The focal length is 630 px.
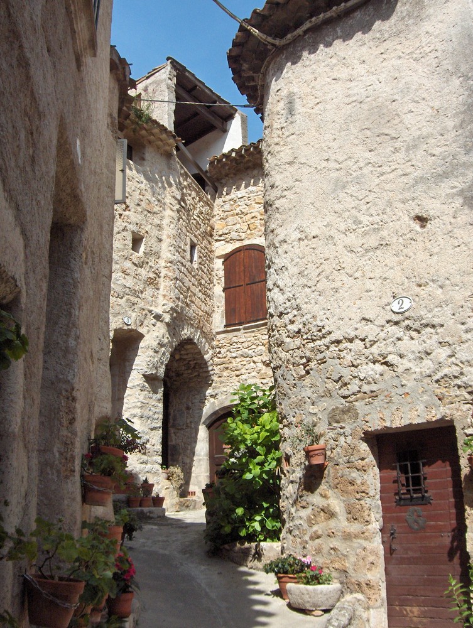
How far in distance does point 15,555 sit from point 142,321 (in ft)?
30.7

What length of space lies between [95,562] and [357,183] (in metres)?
4.97

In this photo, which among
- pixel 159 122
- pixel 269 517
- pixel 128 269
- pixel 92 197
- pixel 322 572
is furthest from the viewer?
pixel 159 122

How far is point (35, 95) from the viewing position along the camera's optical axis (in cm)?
294

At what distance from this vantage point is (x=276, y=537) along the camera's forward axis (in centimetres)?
686

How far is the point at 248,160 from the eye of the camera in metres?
15.0

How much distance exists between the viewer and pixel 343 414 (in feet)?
20.1

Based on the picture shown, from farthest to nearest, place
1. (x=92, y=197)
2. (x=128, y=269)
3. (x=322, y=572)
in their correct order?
(x=128, y=269) → (x=322, y=572) → (x=92, y=197)

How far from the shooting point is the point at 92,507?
4.46 metres

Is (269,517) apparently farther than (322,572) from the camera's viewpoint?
Yes

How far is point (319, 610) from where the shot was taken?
5.47 meters

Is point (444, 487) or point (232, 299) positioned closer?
point (444, 487)

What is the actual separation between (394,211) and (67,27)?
3729 mm

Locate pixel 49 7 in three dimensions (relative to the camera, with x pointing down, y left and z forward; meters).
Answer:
(-1.69, 1.03, 3.46)

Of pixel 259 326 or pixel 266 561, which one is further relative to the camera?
pixel 259 326

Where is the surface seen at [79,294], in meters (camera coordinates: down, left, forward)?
(-0.13, 1.05, 4.20)

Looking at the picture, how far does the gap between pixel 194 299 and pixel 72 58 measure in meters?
9.63

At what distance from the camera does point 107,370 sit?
528 centimetres

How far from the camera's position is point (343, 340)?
6.32 m

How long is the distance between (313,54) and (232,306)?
23.8 ft

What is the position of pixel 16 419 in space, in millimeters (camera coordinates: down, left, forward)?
(437, 909, 2590)

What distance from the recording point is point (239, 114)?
18.1m

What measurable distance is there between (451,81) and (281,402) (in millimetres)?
3796
